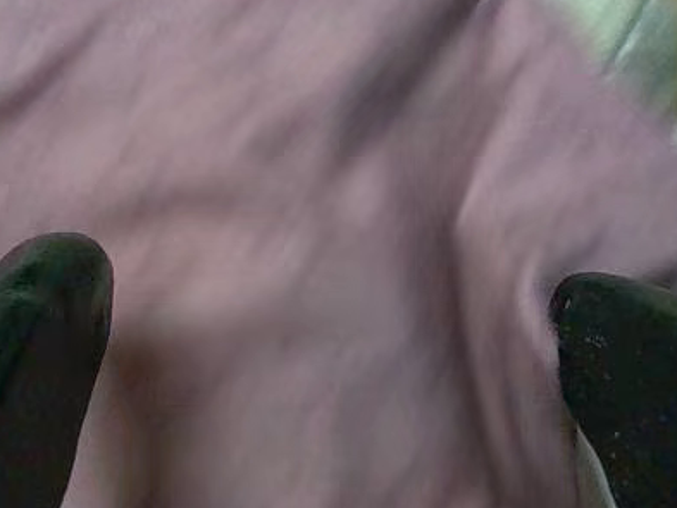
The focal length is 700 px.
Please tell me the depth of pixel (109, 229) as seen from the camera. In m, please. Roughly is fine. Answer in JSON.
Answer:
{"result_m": 0.13}
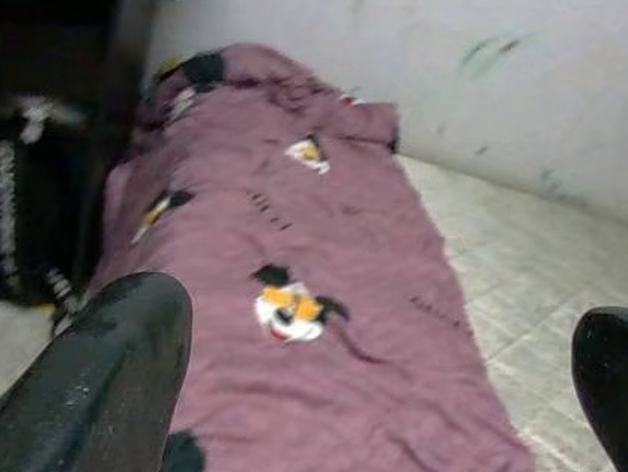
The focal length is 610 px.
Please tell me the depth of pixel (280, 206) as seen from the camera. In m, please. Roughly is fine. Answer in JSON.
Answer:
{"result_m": 0.95}
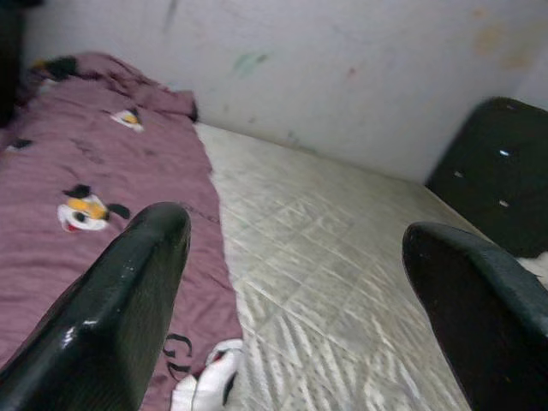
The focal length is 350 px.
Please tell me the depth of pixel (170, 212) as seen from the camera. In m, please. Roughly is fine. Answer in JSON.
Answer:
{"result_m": 0.09}
